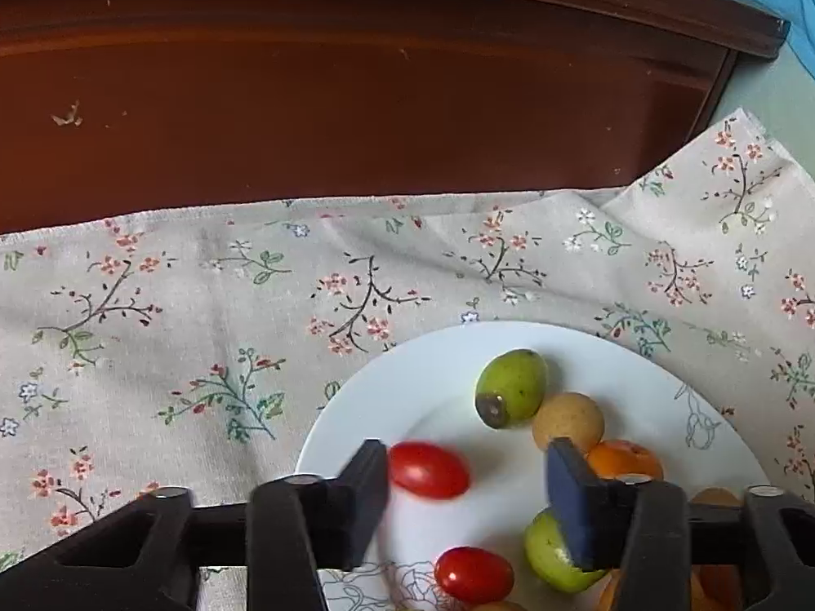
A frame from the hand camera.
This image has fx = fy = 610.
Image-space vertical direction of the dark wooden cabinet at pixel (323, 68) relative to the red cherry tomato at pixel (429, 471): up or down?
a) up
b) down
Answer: a
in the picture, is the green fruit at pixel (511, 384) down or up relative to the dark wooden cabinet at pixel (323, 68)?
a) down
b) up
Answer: a
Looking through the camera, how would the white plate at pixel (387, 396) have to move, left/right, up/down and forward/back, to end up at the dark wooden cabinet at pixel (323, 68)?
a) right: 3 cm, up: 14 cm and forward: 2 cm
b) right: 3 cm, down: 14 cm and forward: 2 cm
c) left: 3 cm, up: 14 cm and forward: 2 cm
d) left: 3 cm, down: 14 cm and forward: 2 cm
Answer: c
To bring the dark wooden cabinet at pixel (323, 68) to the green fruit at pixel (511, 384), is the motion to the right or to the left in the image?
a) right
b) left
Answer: a
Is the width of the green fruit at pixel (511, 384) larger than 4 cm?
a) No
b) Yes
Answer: a
